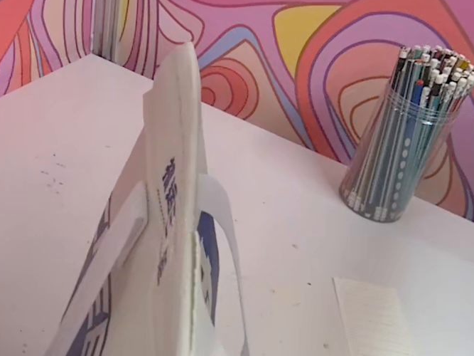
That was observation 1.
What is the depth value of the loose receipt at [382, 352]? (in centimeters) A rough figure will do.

47 centimetres

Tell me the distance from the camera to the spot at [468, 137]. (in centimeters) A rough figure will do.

70 centimetres

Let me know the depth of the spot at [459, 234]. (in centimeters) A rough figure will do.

66 centimetres

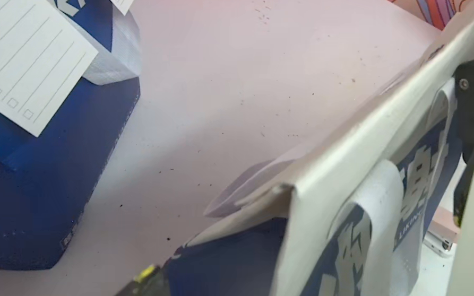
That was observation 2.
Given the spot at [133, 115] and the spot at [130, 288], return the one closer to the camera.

the spot at [130, 288]

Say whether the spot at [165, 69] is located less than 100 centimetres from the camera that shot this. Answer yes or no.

yes

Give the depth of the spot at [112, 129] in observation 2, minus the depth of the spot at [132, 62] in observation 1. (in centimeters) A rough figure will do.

-46 centimetres

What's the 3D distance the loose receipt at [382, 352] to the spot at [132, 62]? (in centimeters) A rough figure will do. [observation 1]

62 centimetres

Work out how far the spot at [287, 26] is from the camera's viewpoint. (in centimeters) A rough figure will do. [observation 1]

73 centimetres

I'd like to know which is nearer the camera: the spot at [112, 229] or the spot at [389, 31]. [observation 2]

the spot at [112, 229]

